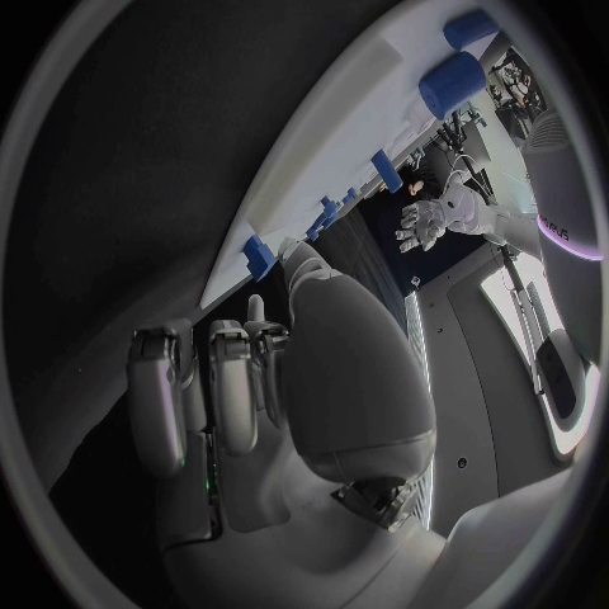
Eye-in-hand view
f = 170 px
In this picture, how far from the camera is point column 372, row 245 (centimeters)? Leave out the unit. 240
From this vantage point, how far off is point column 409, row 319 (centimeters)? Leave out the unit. 237
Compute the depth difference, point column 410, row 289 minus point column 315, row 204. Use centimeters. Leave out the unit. 267
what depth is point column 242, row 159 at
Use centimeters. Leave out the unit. 7
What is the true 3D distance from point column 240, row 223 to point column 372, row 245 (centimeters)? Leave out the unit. 265
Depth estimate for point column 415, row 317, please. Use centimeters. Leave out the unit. 229
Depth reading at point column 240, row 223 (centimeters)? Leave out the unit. 10
